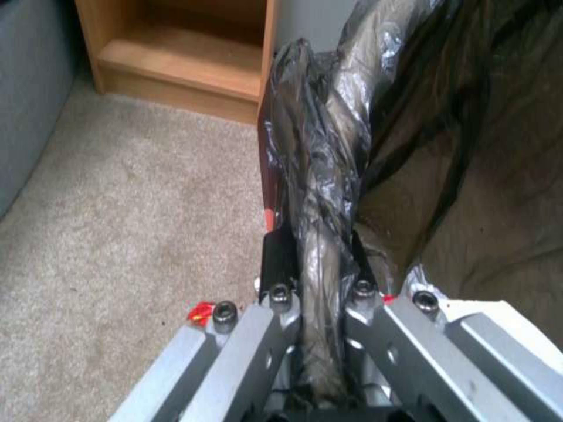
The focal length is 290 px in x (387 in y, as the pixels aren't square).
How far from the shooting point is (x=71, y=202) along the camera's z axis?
0.520m

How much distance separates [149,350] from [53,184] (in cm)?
32.4

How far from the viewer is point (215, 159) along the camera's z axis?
641mm

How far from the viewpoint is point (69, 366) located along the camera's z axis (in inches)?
15.20

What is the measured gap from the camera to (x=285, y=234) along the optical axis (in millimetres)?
130

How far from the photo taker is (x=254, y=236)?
54.8cm

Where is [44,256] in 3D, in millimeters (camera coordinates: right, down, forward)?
(-378, 52, 459)

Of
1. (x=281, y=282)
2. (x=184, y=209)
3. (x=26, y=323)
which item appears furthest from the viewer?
(x=184, y=209)

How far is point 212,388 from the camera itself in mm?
69

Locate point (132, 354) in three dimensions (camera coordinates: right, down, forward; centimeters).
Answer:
(-21.0, 15.1, 40.7)

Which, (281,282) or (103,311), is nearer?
(281,282)

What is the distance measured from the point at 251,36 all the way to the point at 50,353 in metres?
0.727

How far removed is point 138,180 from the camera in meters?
0.575

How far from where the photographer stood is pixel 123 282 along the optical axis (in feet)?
1.506

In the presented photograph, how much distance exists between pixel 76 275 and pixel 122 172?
18.6 cm

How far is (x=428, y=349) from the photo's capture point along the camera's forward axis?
0.072 metres

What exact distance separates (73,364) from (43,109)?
38.0cm

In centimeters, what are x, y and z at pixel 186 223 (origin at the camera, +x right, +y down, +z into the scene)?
(-17.4, 1.4, 53.9)

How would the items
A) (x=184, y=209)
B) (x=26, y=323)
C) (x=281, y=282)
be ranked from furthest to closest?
(x=184, y=209)
(x=26, y=323)
(x=281, y=282)

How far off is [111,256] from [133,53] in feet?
1.315

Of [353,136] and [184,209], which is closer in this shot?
[353,136]

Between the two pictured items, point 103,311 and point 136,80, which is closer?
point 103,311

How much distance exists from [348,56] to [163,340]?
40.9 centimetres
